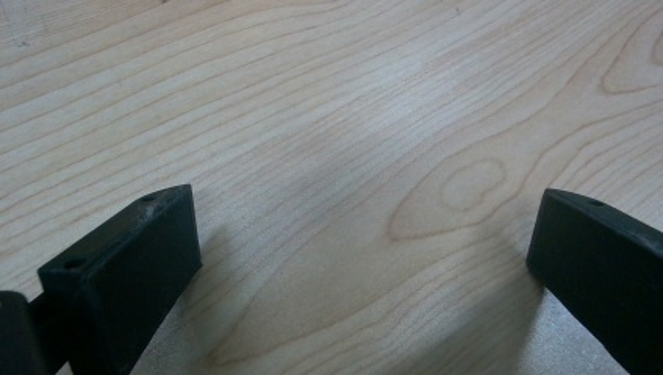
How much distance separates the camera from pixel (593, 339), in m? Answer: 0.090 m
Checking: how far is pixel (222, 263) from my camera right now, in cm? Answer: 9.8 cm
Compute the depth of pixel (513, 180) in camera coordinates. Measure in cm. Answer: 10.8 cm
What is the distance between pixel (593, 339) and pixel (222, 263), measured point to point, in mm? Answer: 103 mm
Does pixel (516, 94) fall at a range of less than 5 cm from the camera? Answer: Nope
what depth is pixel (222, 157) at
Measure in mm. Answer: 112 mm
